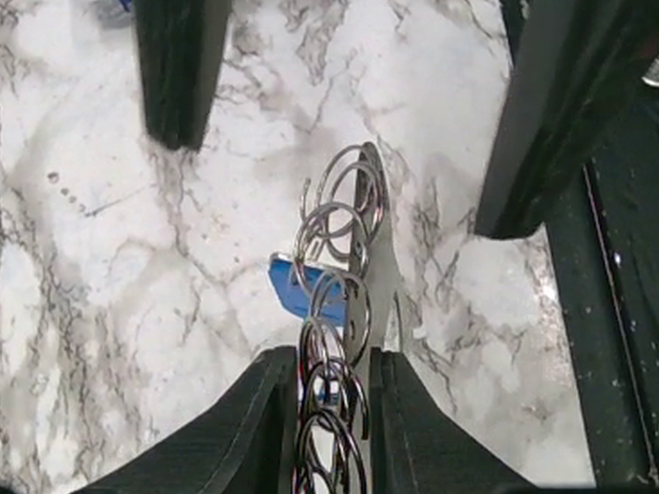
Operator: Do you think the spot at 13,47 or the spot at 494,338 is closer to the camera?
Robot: The nearer one is the spot at 494,338.
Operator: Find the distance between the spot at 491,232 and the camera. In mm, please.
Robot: That's 111 mm.
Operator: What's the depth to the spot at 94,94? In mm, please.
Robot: 437 mm.
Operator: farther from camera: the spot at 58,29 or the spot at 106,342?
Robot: It would be the spot at 58,29.
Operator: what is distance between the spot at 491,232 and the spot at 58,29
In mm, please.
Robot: Just about 423 mm.
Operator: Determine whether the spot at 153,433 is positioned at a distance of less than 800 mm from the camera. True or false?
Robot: True.
